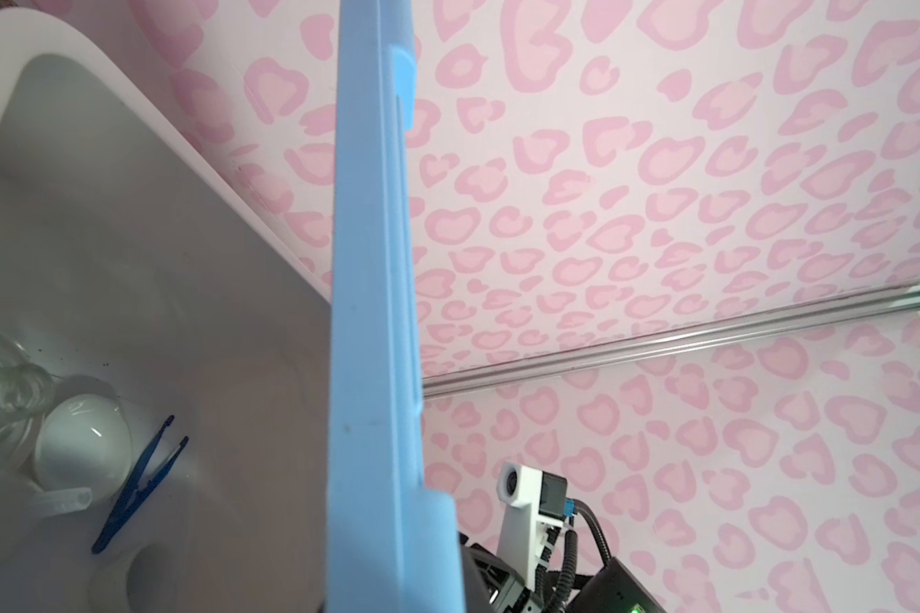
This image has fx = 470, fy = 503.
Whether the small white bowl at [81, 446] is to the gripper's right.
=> no
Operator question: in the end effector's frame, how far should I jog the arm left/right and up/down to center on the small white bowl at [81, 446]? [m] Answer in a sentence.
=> To line the gripper up with the small white bowl at [81, 446] in its own frame, it should move 0.21 metres to the left and 0.13 metres down.
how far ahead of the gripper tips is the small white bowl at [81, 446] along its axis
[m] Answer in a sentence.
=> Only counting the approach direction, the small white bowl at [81, 446] is forward of the fingertip plane by 0.19 metres.
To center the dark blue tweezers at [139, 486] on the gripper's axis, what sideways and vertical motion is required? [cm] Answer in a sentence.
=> Aligning the claw with the dark blue tweezers at [139, 486] in the tool frame takes 20 centimetres to the left and 18 centimetres down.
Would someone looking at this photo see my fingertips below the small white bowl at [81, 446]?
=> Yes.
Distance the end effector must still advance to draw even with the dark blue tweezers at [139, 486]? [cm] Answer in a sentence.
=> The forward offset of the dark blue tweezers at [139, 486] from the gripper's fingertips along the tool axis is 20 centimetres.
